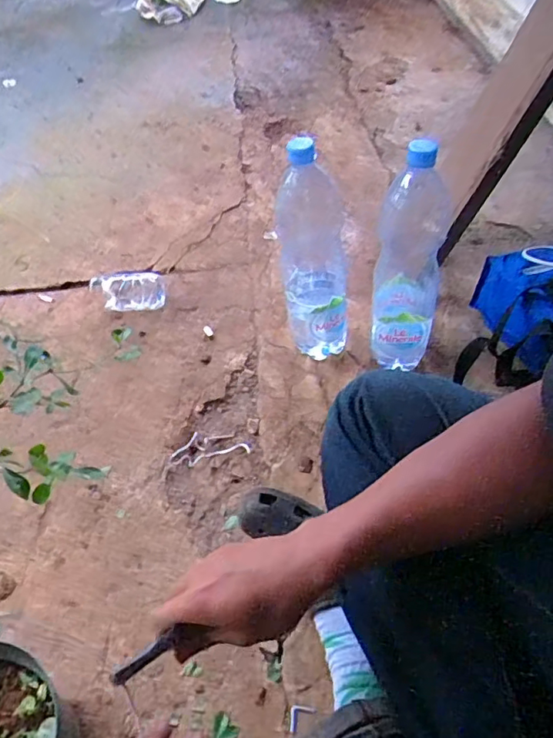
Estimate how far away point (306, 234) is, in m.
0.732
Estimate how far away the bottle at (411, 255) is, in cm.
72.4
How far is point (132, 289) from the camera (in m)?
0.953
